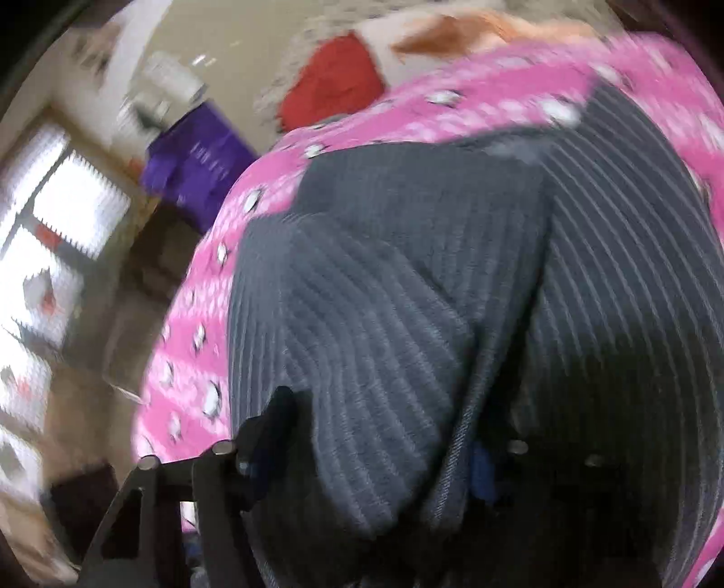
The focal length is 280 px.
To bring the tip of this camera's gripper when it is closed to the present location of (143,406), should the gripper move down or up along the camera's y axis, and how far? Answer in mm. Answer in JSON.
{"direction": "down", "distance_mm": 139}

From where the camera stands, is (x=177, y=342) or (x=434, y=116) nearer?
(x=434, y=116)

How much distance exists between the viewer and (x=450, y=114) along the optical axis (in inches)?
7.74

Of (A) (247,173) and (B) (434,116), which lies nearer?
(B) (434,116)

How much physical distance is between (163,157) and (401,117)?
67.4 cm

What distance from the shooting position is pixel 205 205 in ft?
2.09

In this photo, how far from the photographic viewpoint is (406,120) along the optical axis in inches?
9.14

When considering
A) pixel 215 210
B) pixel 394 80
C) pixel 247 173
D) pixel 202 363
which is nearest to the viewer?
pixel 202 363

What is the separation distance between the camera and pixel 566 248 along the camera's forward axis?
0.10 meters

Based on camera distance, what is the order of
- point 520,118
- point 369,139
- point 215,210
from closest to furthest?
point 520,118 < point 369,139 < point 215,210

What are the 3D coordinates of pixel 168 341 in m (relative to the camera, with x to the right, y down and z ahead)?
(-0.376, 0.043, 0.440)

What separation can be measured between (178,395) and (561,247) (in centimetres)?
45.0

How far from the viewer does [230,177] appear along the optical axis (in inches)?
24.76

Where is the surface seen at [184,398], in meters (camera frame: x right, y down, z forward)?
(-0.247, 0.110, 0.317)

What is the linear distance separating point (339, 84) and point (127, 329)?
8.440ft

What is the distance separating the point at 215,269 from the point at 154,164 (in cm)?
47.8

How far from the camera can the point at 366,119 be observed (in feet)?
0.97

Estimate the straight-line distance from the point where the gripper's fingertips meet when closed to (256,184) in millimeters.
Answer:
373

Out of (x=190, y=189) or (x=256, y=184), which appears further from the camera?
(x=190, y=189)

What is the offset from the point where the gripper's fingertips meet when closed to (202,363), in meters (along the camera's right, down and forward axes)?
(-0.214, 0.023, 0.192)

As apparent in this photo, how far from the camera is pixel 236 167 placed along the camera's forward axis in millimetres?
627

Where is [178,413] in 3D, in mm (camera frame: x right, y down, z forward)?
(-258, 131, 311)

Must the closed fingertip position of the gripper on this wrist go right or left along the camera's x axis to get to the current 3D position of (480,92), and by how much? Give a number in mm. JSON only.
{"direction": "right", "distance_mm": 110}

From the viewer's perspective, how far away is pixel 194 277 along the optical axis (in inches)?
18.26

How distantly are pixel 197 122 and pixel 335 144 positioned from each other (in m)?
0.56

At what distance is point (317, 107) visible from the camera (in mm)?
638

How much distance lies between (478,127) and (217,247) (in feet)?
1.37
